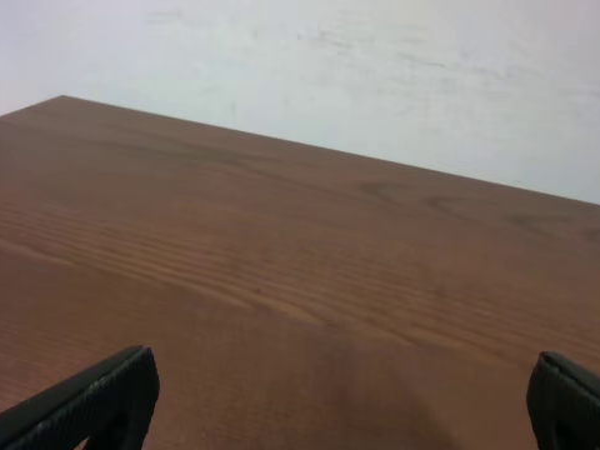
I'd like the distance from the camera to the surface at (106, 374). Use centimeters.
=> Approx. 8 cm.
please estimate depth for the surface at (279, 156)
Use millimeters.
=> Approx. 587 mm.
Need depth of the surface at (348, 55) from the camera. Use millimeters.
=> Approx. 571 mm.
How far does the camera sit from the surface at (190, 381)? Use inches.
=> Approx. 11 in.
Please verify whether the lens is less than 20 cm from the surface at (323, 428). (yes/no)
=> No.
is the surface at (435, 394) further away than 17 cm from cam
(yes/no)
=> Yes.
